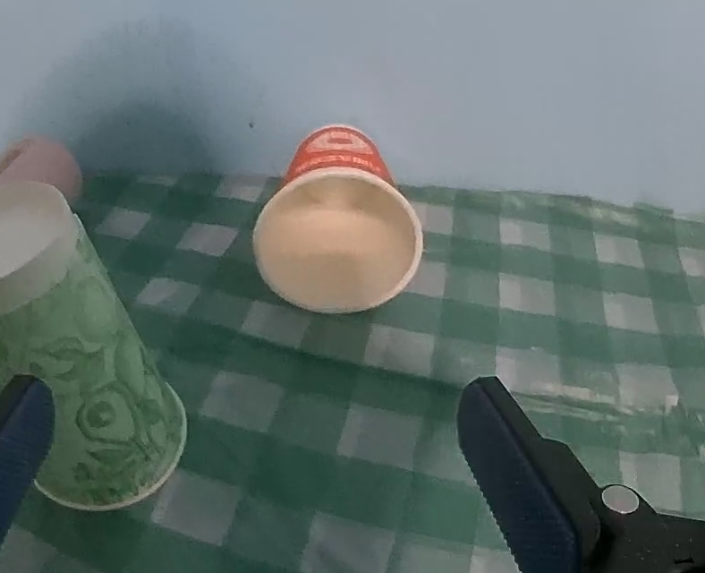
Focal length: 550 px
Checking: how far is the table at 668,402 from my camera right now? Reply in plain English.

Approximately 10.4in.

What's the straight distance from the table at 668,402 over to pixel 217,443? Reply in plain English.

9.4in

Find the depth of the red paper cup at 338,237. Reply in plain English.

Roughly 13.1in from the viewpoint.

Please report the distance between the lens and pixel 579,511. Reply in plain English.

3.0in from the camera.

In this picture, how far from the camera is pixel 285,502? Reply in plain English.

That's 9.1in.

